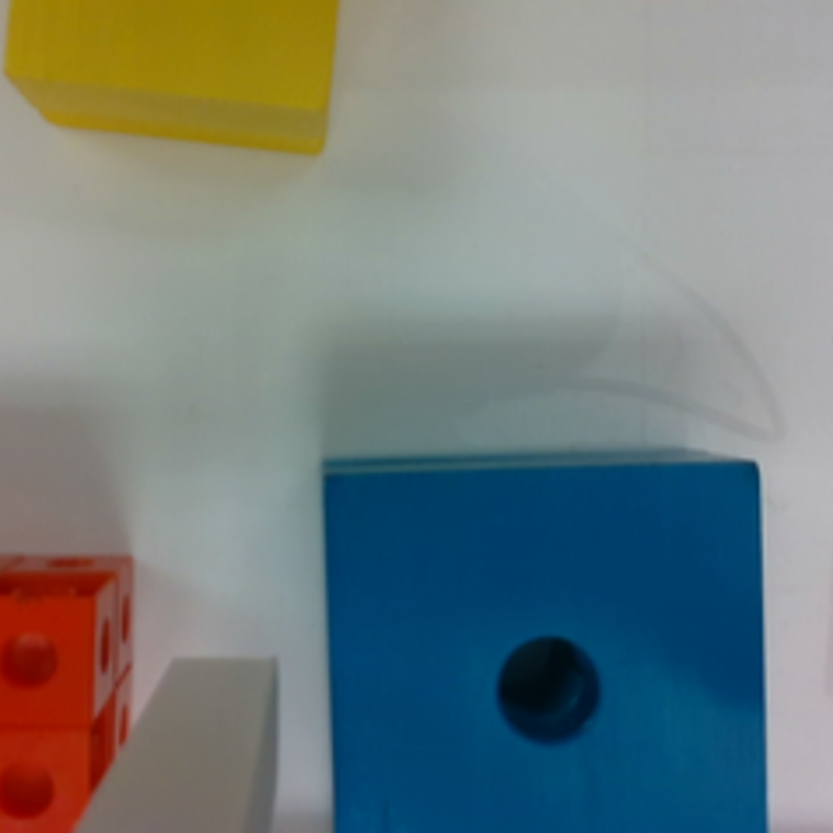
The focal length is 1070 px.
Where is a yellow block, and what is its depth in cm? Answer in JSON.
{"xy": [211, 68], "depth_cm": 16.0}
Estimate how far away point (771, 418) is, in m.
0.191
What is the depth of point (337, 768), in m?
0.159
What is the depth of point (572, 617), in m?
0.160
